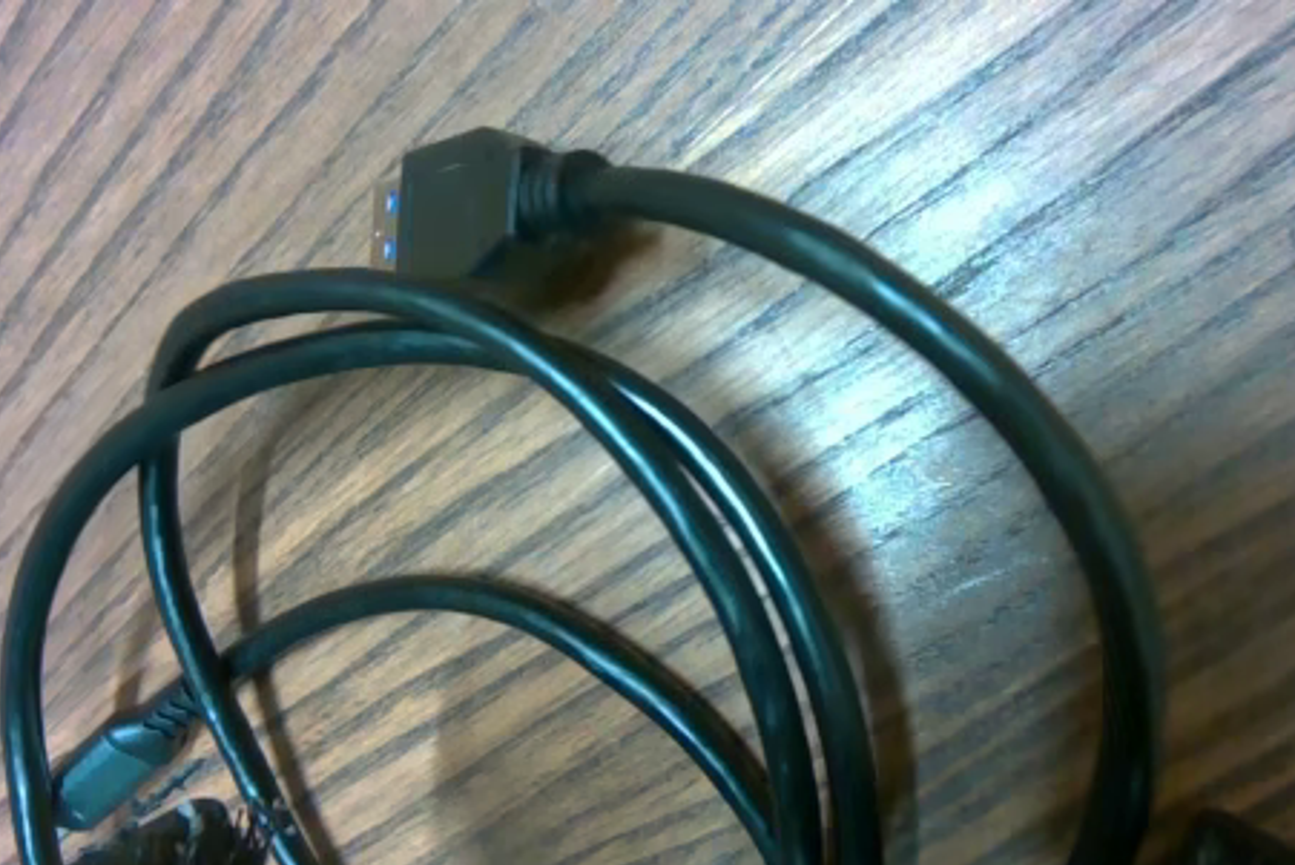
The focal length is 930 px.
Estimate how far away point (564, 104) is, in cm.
11.6
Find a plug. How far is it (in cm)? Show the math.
Position in the image: (478, 216)
Opposite edges: (484, 279), (491, 130)
Size in the image = √((491 − 484)² + (279 − 130)²) = 149 px
Physical size ≈ 1.6 cm
Depth = focal length × physical size ÷ size in the image = 930 × 1.6 ÷ 149 = 10.0 cm
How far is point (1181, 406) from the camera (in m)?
0.096
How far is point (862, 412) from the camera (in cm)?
10.7
